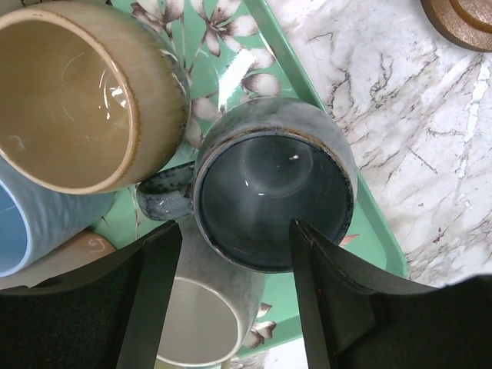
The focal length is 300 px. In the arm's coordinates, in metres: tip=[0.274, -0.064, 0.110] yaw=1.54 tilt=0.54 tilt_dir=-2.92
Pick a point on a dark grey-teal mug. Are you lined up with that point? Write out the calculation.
Dark grey-teal mug: at (275, 163)
Spot straight below the gripper: (254, 174)
Error right in the picture ≈ 0.016 m
Error up in the picture ≈ 0.009 m
Picture right, in the arm's axes = (cos(yaw), sin(yaw)) = (cos(1.54), sin(1.54)) = (0.031, 1.000)
Picture up, in the arm's axes = (-sin(yaw), cos(yaw)) = (-1.000, 0.031)
Move = error right * picture right + error up * picture up = 0.016 * (0.031, 1.000) + 0.009 * (-1.000, 0.031) = (-0.009, 0.016) m
New position = tip + move = (0.274, -0.064) + (-0.009, 0.016) = (0.265, -0.048) m
Length of the move = sqrt((-0.009)^2 + 0.016^2) = 0.018 m
Lined up (within 0.02 m)? 0.018 < 0.02, so yes
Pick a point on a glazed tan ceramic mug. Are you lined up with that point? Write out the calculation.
Glazed tan ceramic mug: at (94, 101)
Spot straight below the gripper: (254, 174)
Error right in the picture ≈ -0.111 m
Error up in the picture ≈ 0.055 m
Picture right, in the arm's axes = (cos(yaw), sin(yaw)) = (cos(1.54), sin(1.54)) = (0.031, 1.000)
Picture up, in the arm's axes = (-sin(yaw), cos(yaw)) = (-1.000, 0.031)
Move = error right * picture right + error up * picture up = -0.111 * (0.031, 1.000) + 0.055 * (-1.000, 0.031) = (-0.058, -0.109) m
New position = tip + move = (0.274, -0.064) + (-0.058, -0.109) = (0.216, -0.173) m
Length of the move = sqrt((-0.058)^2 + (-0.109)^2) = 0.123 m
Lined up (within 0.02 m)? 0.123 >= 0.02, so no
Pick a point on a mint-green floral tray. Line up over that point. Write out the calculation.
Mint-green floral tray: at (236, 55)
Spot straight below the gripper: (254, 174)
Error right in the picture ≈ -0.014 m
Error up in the picture ≈ 0.084 m
Picture right, in the arm's axes = (cos(yaw), sin(yaw)) = (cos(1.54), sin(1.54)) = (0.031, 1.000)
Picture up, in the arm's axes = (-sin(yaw), cos(yaw)) = (-1.000, 0.031)
Move = error right * picture right + error up * picture up = -0.014 * (0.031, 1.000) + 0.084 * (-1.000, 0.031) = (-0.084, -0.011) m
New position = tip + move = (0.274, -0.064) + (-0.084, -0.011) = (0.190, -0.075) m
Length of the move = sqrt((-0.084)^2 + (-0.011)^2) = 0.085 m
Lined up before the move (within 0.02 m)? 0.085 >= 0.02, so no
